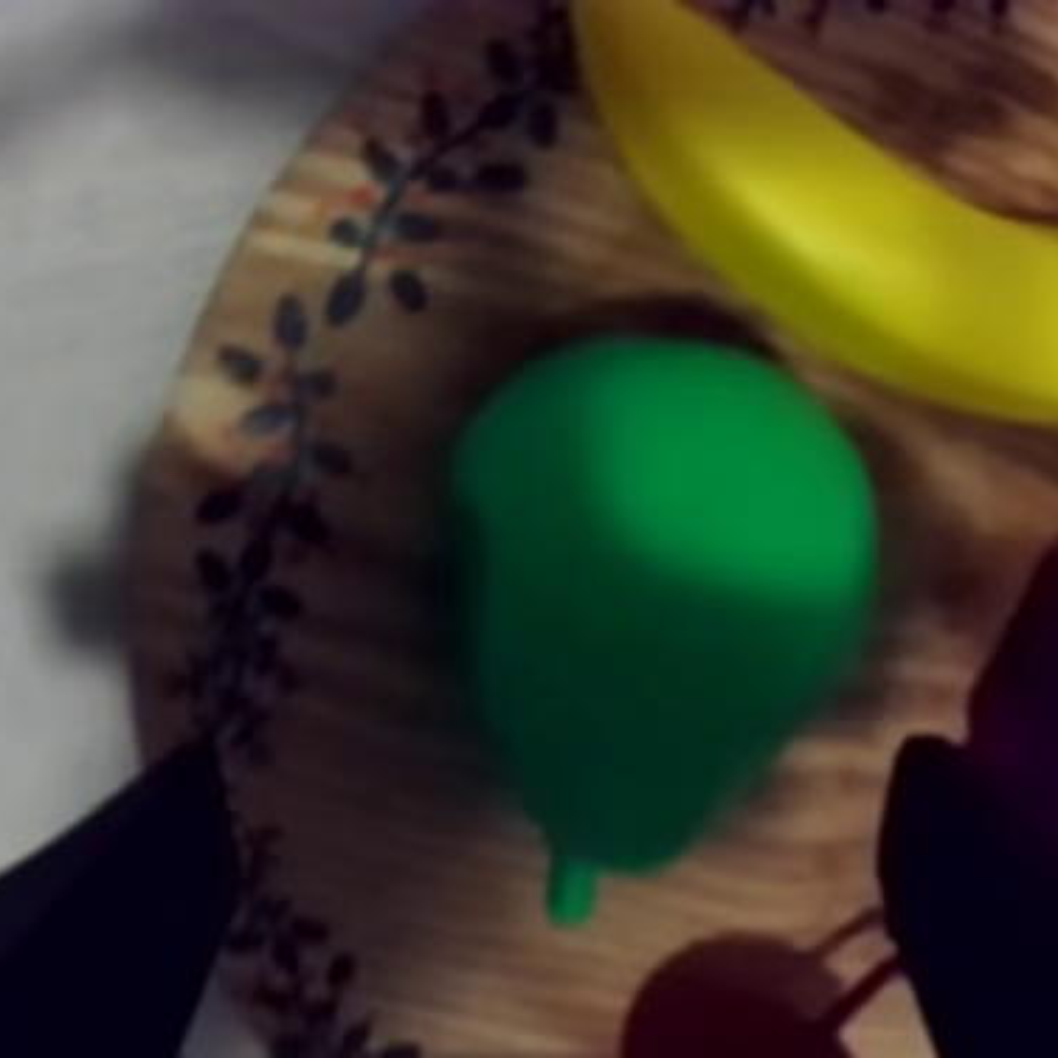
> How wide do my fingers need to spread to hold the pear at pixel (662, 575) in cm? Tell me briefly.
roughly 6.0 cm
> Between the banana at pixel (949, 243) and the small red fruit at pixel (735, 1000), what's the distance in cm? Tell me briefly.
Looks like 14.7 cm.
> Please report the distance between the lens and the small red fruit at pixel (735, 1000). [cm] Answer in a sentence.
Its depth is about 20.2 cm.
